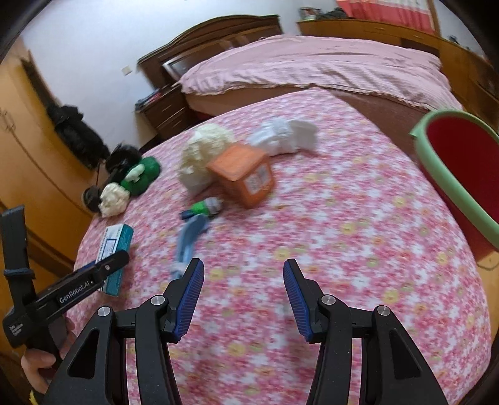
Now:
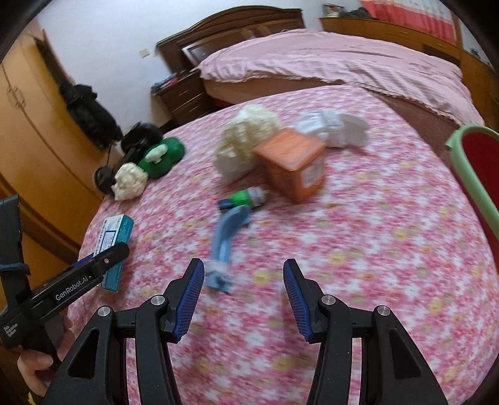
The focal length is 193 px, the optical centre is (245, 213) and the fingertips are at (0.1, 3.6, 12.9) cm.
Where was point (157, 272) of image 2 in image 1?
[138, 277]
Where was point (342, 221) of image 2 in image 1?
[288, 221]
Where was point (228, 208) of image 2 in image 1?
[188, 218]
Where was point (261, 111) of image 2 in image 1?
[214, 130]
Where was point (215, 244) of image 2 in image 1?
[179, 249]
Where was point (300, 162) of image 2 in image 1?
[241, 172]
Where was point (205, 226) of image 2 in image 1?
[174, 234]
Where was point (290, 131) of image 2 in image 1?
[238, 144]
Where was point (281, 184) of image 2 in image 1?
[232, 193]
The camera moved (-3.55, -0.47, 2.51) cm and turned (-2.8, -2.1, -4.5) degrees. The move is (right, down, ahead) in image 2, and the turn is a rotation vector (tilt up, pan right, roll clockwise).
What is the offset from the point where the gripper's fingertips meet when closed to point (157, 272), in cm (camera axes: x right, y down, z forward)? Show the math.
In image 1: (138, 277)
Lens distortion: too large to triangulate
Depth: about 17.6 cm
Right of the camera: about -8.9 cm
Down from the camera: about 6.1 cm
From the fingertips = (right, down, depth) - fingertips = (-8.9, 6.1, 17.6) - (0.1, 3.6, 12.9) = (-9.0, 2.5, 4.7) cm
Between the fingers? no
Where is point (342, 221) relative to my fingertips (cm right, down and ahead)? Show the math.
In image 1: (288, 221)
Lens distortion: too large to triangulate
Depth: about 14.6 cm
Right of the camera: about 8.1 cm
Down from the camera: about 0.7 cm
From the fingertips = (right, down, depth) - fingertips = (8.1, 0.7, 14.6) - (0.1, 3.6, 12.9) = (8.0, -2.9, 1.7) cm
Between the fingers? no
